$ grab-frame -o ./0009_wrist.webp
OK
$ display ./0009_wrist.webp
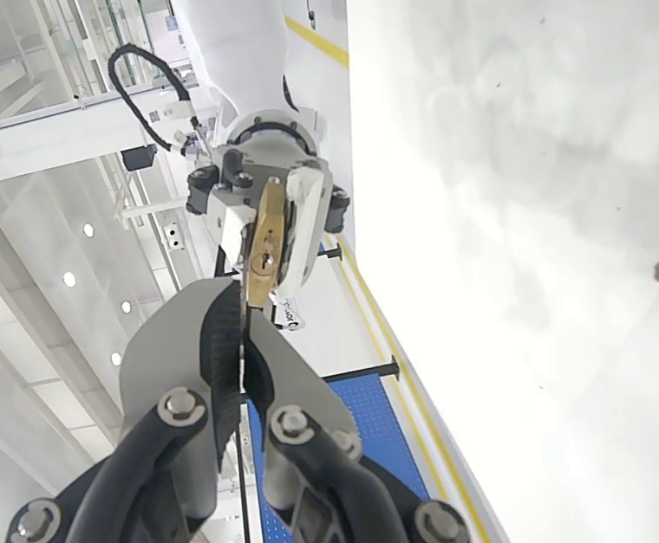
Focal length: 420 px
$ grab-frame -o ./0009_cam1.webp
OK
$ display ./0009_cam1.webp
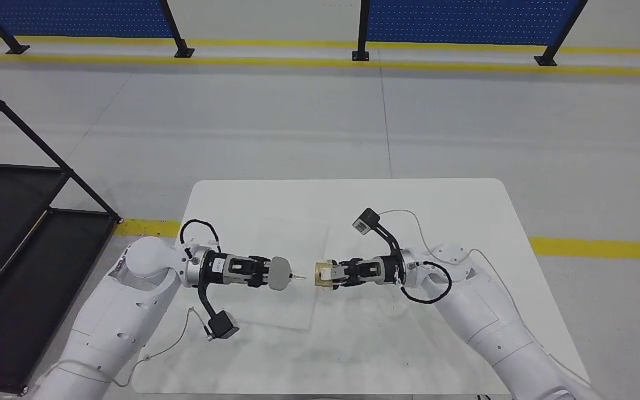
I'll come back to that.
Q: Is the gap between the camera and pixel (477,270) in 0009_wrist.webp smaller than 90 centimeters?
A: Yes
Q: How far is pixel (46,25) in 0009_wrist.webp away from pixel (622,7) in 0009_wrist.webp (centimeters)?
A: 580.5
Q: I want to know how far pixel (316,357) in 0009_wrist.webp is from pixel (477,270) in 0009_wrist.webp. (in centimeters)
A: 256.2
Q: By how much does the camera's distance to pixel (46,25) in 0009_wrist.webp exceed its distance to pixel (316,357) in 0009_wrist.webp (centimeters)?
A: 135.0
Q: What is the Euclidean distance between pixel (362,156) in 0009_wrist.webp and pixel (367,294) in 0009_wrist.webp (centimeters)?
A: 252.7
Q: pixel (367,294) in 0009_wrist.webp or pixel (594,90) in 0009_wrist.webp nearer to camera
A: pixel (594,90) in 0009_wrist.webp
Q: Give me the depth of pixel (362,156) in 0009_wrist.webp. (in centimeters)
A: 72.0
